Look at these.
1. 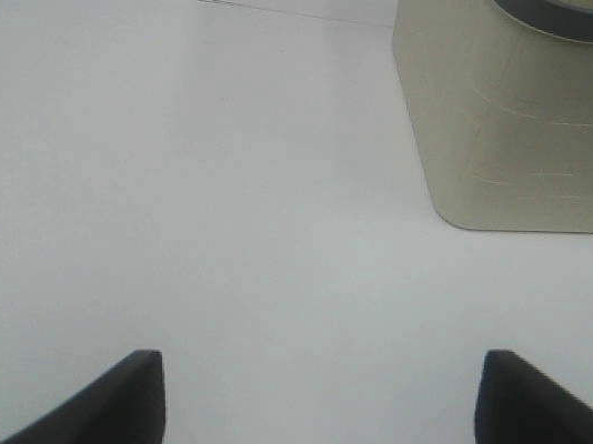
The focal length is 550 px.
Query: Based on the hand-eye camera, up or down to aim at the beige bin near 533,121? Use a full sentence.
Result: To line up on the beige bin near 533,121, the camera view shows the gripper should go up.
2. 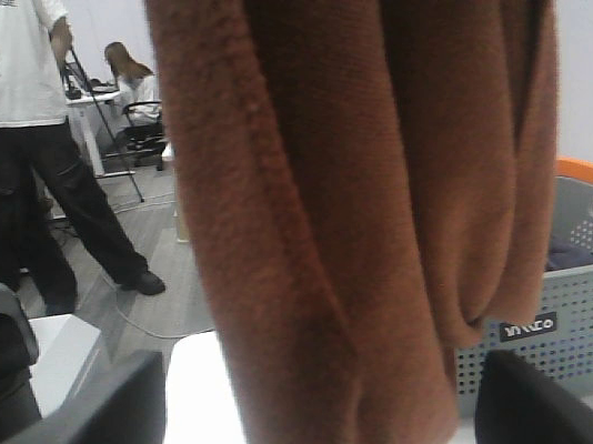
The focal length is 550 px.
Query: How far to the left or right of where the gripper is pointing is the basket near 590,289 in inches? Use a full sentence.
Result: The left/right displacement of the basket near 590,289 relative to the tool tip is 9.5 inches to the right.
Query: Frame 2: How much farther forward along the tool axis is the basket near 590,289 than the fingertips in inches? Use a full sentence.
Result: Moving straight along its axis, the tool tip reaches the level of the basket near 590,289 after 13.3 inches.
